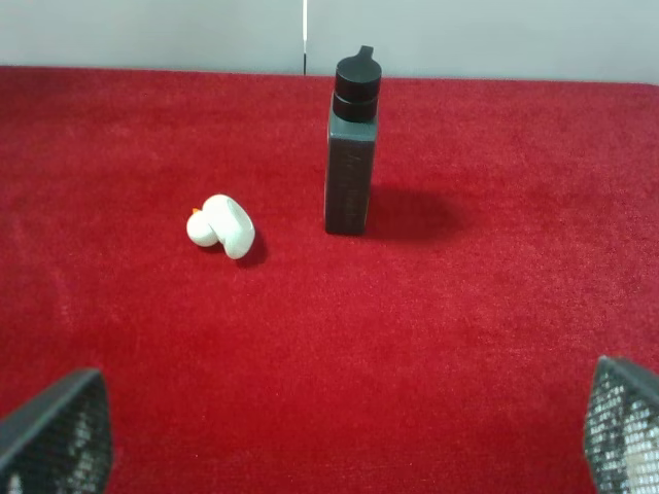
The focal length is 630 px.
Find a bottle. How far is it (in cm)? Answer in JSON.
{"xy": [353, 112], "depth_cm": 44.4}
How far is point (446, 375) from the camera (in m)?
0.435
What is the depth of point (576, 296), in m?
0.486
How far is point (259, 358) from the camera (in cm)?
43.6
